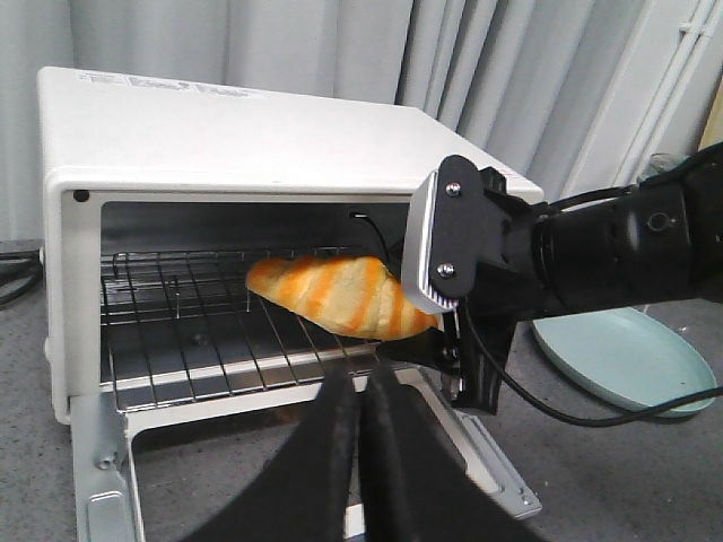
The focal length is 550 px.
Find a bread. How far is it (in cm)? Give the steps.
Location: (347, 294)
Opposite edges: (341, 256), (341, 334)
Span in the image = 334 − 256 = 78 px
True span ≈ 6.1 cm
Distance = focal length × true span ÷ span in the image = 550 × 6.1 ÷ 78 = 43.0 cm
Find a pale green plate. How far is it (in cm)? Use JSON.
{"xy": [621, 355], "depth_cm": 61.9}
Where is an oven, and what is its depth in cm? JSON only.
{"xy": [182, 183], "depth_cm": 31.0}
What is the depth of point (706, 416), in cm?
56.0
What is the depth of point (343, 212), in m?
0.614
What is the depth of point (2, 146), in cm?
52.5
